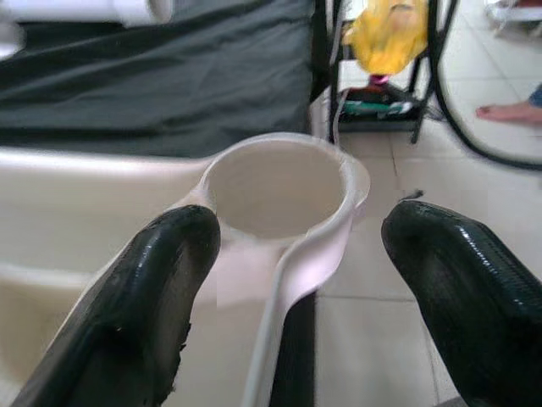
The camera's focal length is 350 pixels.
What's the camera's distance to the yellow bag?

87.8 centimeters.

